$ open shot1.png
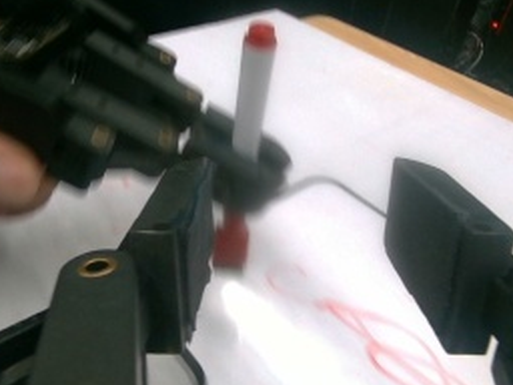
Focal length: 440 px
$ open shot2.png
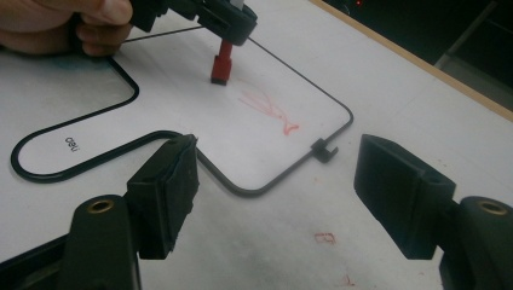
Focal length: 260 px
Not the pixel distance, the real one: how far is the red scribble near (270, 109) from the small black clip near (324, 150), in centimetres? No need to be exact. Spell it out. six centimetres
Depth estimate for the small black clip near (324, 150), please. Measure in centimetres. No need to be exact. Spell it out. twenty-two centimetres
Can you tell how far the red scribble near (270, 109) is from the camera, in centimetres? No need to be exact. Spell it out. twenty-four centimetres
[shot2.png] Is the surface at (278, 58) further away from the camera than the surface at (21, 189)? yep
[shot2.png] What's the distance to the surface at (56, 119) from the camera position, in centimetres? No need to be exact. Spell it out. eighteen centimetres
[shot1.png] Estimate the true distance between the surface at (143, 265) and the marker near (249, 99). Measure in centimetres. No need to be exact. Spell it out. nine centimetres
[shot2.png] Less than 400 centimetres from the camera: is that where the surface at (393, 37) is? yep
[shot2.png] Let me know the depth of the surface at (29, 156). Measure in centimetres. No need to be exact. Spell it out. sixteen centimetres
